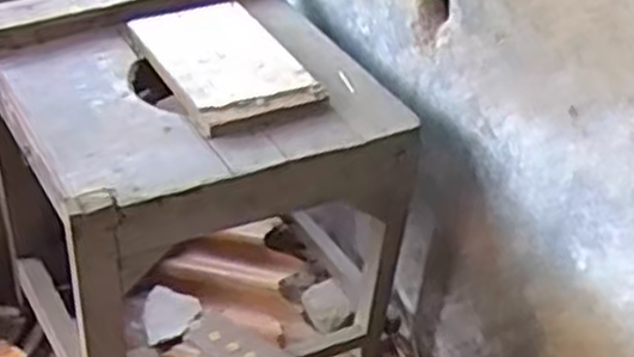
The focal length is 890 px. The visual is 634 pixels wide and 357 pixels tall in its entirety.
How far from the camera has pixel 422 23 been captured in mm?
1104

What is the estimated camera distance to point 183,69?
3.702 feet

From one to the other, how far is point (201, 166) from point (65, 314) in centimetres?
46.7

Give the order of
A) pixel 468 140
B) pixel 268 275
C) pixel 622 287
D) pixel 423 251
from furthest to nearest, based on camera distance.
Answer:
pixel 268 275, pixel 423 251, pixel 468 140, pixel 622 287

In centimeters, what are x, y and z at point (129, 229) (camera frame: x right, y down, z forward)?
(-19.8, 5.4, 94.3)

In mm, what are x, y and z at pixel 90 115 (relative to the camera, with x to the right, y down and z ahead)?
(-265, -74, 1052)

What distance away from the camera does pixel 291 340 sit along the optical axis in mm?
1287

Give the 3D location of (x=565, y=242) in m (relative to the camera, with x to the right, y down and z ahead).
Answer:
(0.276, 0.072, 0.984)

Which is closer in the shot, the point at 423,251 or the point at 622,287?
the point at 622,287

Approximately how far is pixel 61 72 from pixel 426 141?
0.457m

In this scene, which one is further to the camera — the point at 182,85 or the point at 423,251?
the point at 423,251

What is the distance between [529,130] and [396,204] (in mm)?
203

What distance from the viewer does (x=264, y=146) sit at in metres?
0.998

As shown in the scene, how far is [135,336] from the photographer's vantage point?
1358 millimetres

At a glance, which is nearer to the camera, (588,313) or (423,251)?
(588,313)

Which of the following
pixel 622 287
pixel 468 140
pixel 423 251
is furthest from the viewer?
pixel 423 251

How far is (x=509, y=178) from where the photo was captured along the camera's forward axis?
3.398ft

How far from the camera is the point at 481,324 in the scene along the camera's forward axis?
117.4 centimetres

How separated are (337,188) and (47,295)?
536 mm

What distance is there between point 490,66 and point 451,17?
0.089 meters

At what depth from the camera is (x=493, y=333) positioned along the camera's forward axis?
1.163m

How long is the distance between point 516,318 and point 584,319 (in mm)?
130

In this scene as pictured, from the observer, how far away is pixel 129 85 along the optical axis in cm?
107.9
